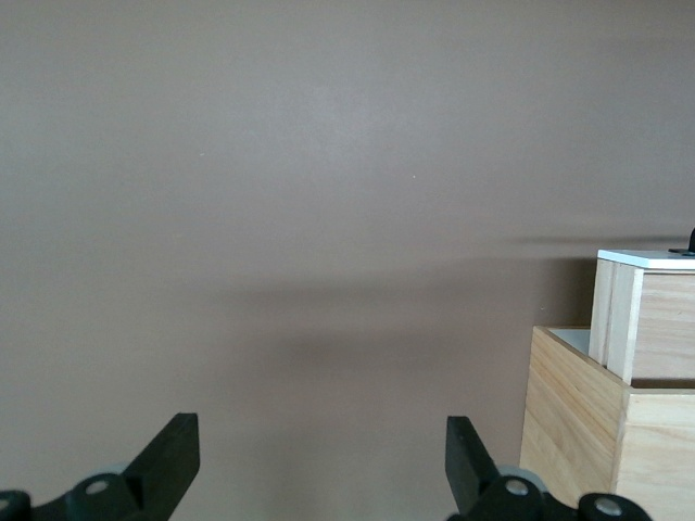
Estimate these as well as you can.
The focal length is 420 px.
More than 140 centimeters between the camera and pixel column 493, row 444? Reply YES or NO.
NO.
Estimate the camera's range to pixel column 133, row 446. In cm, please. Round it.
60
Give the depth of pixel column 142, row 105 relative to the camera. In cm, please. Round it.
52
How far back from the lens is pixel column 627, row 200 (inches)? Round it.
22
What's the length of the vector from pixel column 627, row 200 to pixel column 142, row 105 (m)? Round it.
0.64
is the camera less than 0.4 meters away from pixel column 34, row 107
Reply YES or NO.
NO.
